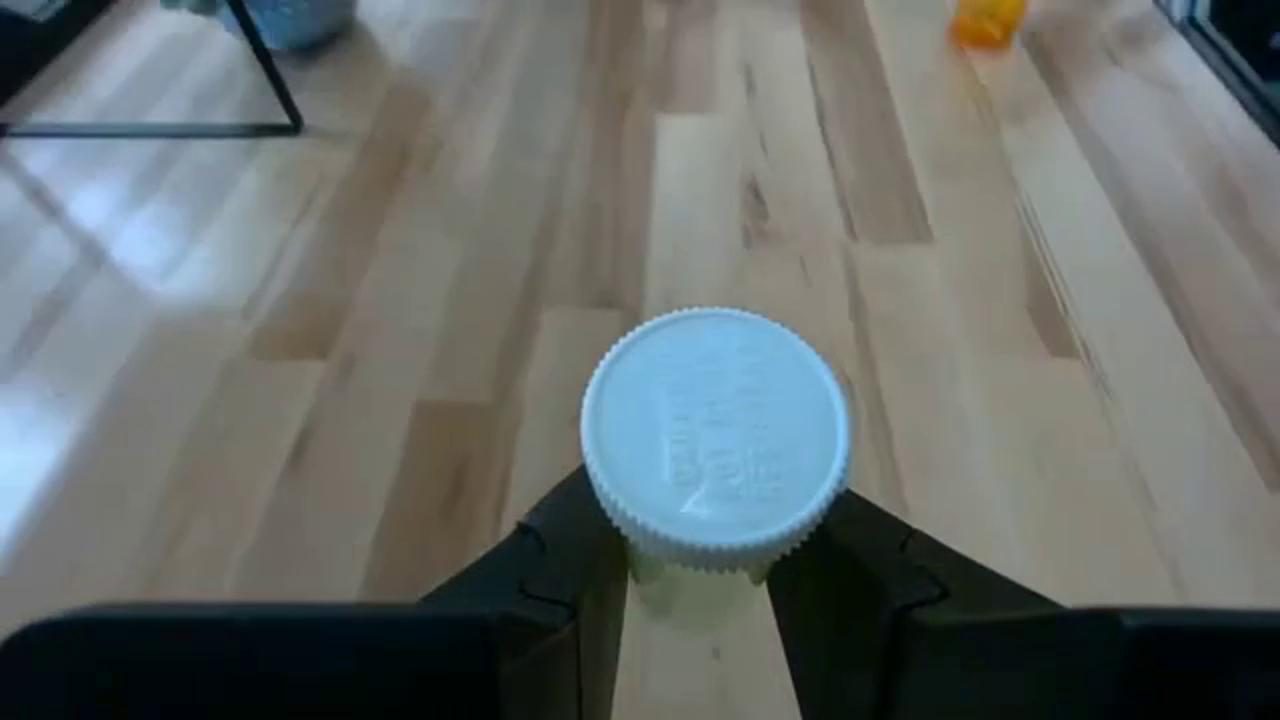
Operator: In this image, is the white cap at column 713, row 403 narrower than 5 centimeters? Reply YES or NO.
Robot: YES
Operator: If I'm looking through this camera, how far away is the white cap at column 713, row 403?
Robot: The white cap at column 713, row 403 sits about 6.9 centimeters away.
